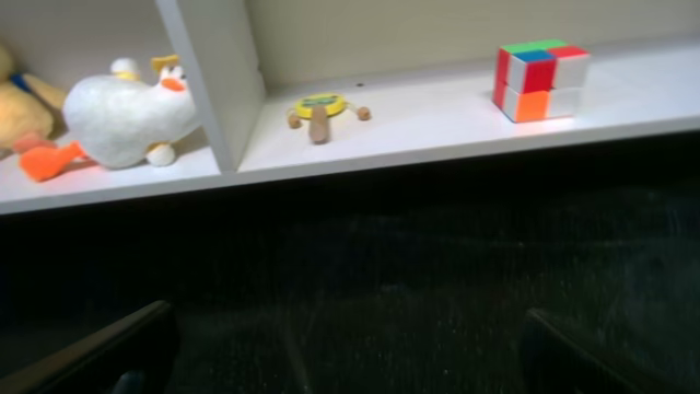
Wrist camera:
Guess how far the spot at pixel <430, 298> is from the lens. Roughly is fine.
28 cm.

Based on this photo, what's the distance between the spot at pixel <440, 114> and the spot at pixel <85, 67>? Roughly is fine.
38 cm.

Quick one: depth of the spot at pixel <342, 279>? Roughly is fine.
30 cm.

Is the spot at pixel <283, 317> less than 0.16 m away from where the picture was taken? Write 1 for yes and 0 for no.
0

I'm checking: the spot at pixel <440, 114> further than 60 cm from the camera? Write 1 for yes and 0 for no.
0

